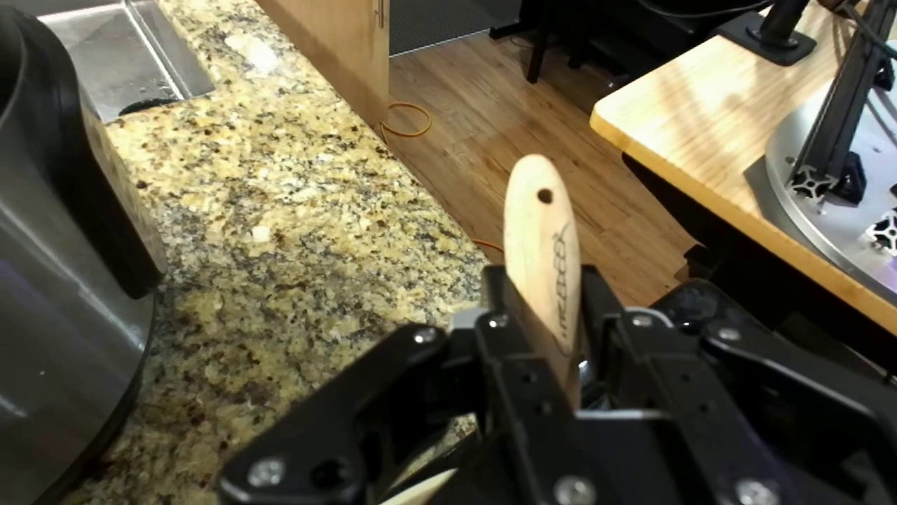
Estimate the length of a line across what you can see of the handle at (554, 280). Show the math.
Physical size ≈ 1.9 cm
Edge pixels: (513, 284), (580, 279)
Apparent size = sqrt((580 - 513)^2 + (284 - 279)^2) = 67 px
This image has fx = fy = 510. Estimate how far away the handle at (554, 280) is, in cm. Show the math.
Distance from the camera = focal length * physical size / apparent size = 510 * 1.9 / 67 = 14.5 cm
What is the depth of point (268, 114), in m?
0.455
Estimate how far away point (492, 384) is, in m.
0.098
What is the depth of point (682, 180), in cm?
41.6
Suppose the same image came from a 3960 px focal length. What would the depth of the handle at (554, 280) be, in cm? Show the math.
Distance from the camera = focal length * physical size / apparent size = 3960 * 1.9 / 67 = 112.3 cm
